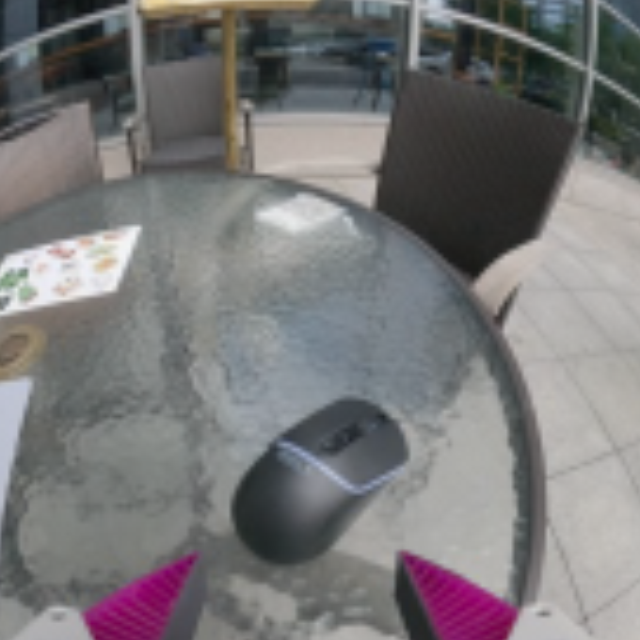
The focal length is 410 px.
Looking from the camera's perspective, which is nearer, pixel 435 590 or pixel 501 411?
pixel 435 590

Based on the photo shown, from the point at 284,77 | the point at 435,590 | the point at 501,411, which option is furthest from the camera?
the point at 284,77

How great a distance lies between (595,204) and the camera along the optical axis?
318.4 cm

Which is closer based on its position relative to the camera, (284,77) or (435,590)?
(435,590)

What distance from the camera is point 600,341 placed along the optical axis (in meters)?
1.62

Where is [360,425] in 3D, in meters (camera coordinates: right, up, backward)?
(0.024, -0.060, -0.232)

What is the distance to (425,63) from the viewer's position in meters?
2.55

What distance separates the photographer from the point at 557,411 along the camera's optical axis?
1.28 m

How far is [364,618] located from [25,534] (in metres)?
0.22

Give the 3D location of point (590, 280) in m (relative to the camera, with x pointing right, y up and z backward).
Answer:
(1.616, 0.322, -2.069)

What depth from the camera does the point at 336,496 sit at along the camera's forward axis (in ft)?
0.64

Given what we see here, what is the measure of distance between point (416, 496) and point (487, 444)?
0.07 m

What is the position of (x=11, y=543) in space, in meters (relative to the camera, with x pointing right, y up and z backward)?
(-0.198, -0.132, -0.176)

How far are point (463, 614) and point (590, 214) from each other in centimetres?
401.4

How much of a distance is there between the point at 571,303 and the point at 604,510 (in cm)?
115.8

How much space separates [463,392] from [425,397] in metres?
0.03

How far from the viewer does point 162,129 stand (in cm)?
210.1

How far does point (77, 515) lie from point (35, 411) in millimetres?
107

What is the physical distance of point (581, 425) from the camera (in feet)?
4.05

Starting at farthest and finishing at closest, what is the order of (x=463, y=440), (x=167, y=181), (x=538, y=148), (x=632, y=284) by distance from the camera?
1. (x=632, y=284)
2. (x=538, y=148)
3. (x=167, y=181)
4. (x=463, y=440)

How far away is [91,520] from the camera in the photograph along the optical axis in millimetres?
201

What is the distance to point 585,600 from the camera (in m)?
0.76
